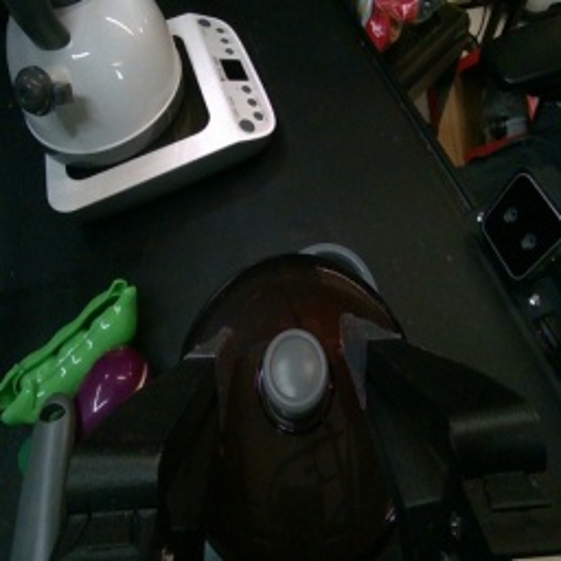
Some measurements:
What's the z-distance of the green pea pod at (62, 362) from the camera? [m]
0.211 m
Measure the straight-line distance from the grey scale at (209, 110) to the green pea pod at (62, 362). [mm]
189 mm
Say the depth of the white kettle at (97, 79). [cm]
24.1 cm
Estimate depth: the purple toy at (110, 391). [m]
0.195 m
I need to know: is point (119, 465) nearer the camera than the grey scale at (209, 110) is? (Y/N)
Y
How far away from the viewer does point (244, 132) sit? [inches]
11.4 in
